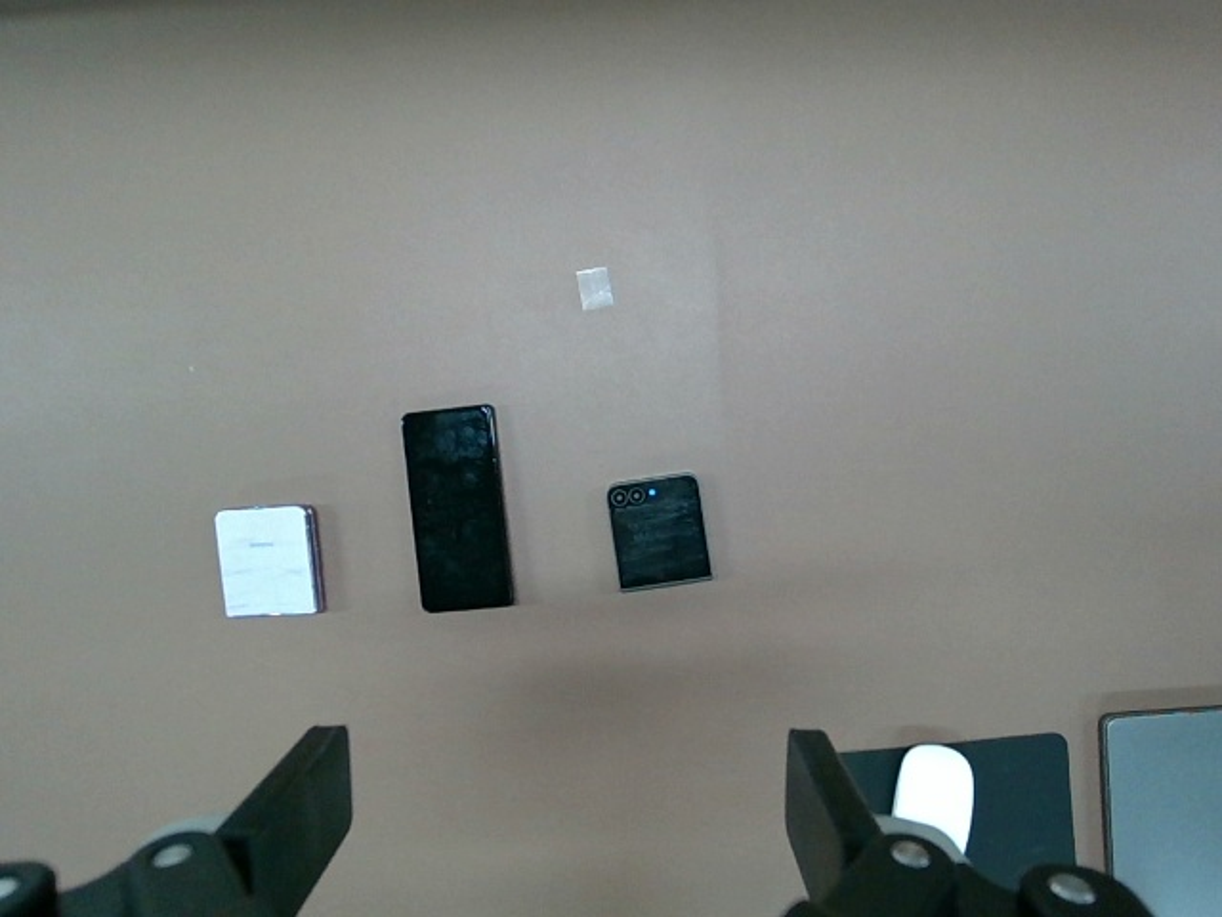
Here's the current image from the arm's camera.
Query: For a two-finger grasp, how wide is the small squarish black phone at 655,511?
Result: 7.0 cm
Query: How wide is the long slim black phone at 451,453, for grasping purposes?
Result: 7.4 cm
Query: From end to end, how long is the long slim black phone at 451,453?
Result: 15.3 cm
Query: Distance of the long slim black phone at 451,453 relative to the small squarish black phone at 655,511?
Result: 16.3 cm
